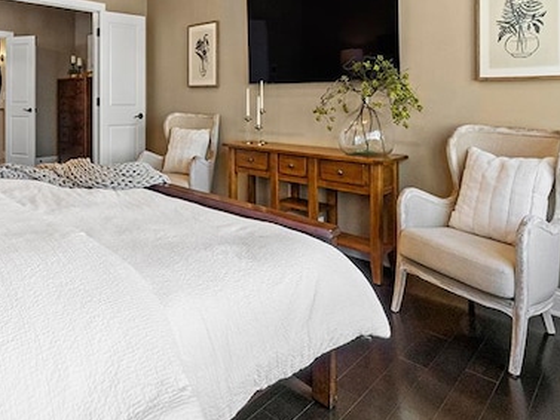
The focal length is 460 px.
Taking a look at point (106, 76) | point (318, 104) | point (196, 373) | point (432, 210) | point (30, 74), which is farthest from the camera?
point (30, 74)

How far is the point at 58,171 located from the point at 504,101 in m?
2.71

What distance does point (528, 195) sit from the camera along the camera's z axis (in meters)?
2.49

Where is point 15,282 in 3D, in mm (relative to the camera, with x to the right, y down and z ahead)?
(-578, 160, 942)

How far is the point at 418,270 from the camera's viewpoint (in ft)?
8.75

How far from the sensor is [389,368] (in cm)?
223

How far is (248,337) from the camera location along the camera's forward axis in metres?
1.24

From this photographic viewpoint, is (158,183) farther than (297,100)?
No

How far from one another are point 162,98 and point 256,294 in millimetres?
4156

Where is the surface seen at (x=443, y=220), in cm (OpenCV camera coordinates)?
(93, 4, 290)

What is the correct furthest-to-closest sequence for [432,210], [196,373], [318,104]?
1. [318,104]
2. [432,210]
3. [196,373]

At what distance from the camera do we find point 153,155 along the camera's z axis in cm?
457

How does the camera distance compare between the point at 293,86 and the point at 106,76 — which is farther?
the point at 106,76

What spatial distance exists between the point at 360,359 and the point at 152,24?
428 cm

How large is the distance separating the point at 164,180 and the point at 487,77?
2044 millimetres

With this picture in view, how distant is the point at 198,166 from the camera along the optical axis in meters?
4.08

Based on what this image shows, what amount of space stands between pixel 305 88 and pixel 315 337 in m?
2.69

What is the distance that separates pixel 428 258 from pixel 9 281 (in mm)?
2100

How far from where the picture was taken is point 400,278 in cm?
280

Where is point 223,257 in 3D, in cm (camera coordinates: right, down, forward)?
(-17, 13, 134)

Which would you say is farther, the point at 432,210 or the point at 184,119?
the point at 184,119

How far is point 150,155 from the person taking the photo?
15.0 ft

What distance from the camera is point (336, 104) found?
360 cm
